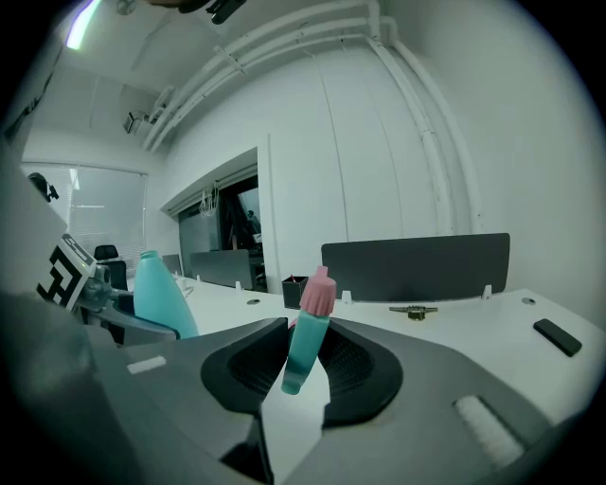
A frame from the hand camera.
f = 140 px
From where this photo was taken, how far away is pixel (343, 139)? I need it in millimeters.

Looks like 712 millimeters.

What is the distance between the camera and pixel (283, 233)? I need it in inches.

Depth: 35.4 inches.

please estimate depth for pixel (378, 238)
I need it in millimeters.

Roughly 702 millimeters from the viewpoint.

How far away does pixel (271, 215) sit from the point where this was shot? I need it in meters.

Pixel (271, 215) sits about 0.899 meters away.

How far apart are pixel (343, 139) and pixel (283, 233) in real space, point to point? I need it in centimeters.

Roughly 67.6 centimeters in a straight line.

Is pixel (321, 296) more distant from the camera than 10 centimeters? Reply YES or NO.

NO

